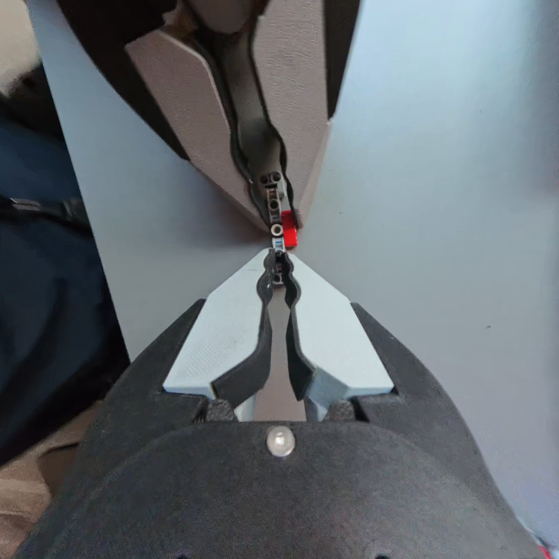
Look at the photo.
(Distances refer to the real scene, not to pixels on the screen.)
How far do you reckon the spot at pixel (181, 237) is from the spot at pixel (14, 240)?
14.7 centimetres
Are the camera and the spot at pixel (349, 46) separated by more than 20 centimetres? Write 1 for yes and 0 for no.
0
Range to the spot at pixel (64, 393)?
27.2 centimetres
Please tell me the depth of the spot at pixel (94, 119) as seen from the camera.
17.1 centimetres
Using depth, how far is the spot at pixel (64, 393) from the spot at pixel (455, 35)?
45.5 centimetres
